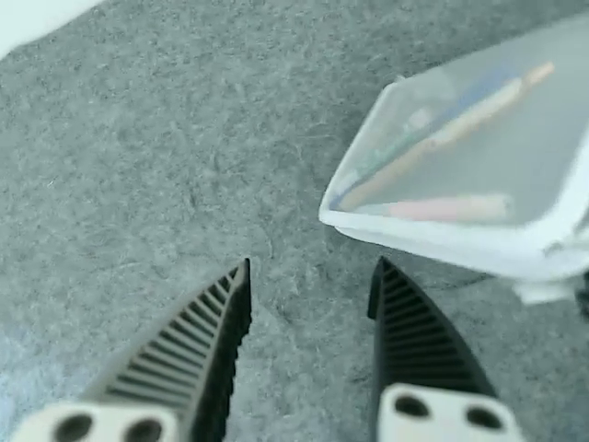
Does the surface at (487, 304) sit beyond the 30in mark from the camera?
No
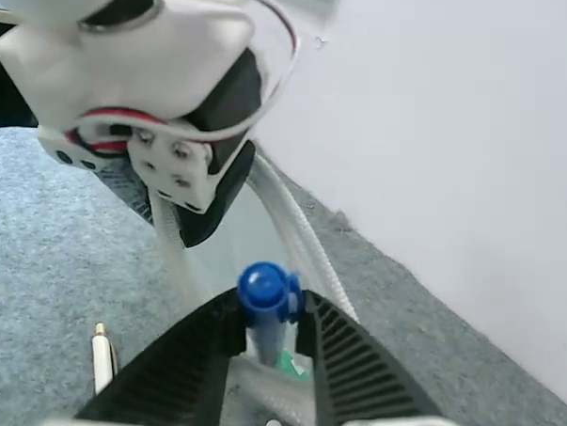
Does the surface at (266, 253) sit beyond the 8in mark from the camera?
Yes
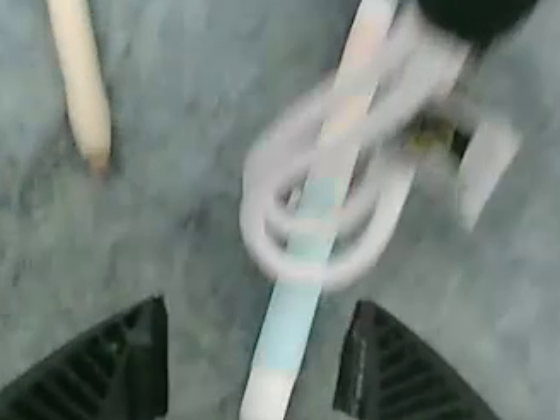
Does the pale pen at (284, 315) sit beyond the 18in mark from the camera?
No
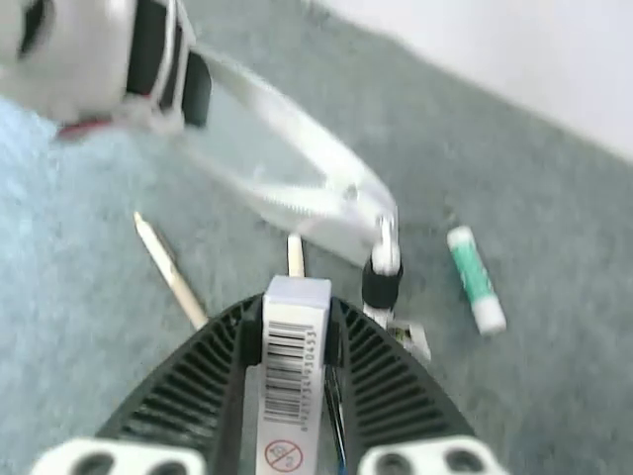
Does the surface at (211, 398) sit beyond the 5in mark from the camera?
No
